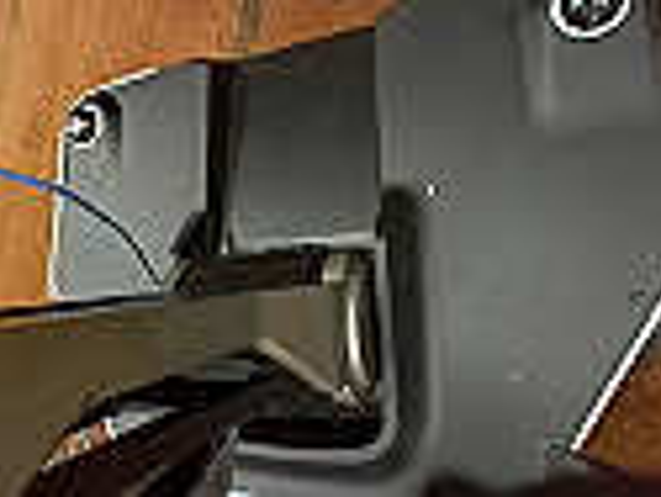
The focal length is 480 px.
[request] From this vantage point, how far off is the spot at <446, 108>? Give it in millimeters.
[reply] About 405 mm from the camera.
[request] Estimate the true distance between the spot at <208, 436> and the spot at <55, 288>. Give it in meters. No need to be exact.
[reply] That's roughly 0.45 m.
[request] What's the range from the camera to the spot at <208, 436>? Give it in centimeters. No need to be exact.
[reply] Approximately 20 cm.
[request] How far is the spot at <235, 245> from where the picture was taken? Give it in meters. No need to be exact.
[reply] It's roughly 0.50 m from the lens.
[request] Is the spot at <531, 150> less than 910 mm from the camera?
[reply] Yep.
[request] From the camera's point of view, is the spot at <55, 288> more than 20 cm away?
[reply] Yep.
